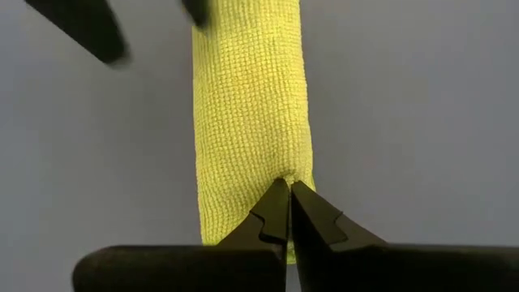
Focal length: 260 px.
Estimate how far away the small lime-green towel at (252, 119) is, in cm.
10.9
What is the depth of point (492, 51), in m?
0.12
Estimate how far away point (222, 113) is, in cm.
10.4
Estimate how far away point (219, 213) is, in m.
0.10
